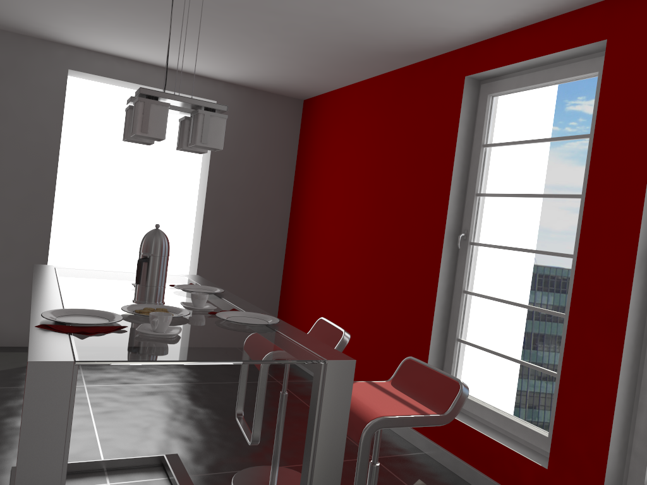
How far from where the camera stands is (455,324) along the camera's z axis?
359cm

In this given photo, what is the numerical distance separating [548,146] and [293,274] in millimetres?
3063

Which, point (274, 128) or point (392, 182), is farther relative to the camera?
point (274, 128)

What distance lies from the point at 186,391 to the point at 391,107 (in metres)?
2.64

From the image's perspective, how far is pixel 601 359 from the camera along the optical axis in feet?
8.36

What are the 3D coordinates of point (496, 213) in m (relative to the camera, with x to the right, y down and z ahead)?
(1.04, -0.18, 3.39)

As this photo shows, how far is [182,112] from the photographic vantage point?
2.11m

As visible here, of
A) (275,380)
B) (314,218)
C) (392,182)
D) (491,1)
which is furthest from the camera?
(314,218)

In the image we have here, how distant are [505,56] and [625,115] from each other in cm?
93

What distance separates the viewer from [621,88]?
102 inches

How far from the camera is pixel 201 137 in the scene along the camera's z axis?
6.34ft

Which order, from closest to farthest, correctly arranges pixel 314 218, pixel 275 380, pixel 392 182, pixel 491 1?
pixel 491 1 → pixel 392 182 → pixel 275 380 → pixel 314 218

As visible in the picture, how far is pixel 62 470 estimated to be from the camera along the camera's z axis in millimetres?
1225

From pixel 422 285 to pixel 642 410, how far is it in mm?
1549

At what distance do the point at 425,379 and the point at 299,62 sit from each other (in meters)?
3.02

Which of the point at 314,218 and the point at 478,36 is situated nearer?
the point at 478,36

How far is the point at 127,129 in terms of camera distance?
2012mm

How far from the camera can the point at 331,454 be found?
152 centimetres

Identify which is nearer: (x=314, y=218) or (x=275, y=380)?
(x=275, y=380)

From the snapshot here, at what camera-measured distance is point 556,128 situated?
304 cm

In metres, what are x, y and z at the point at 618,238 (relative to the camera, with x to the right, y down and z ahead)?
(1.33, -0.02, 2.53)

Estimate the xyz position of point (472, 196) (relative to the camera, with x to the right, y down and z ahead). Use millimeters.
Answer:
(948, -291, 3555)

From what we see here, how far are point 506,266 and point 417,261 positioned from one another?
0.70 metres
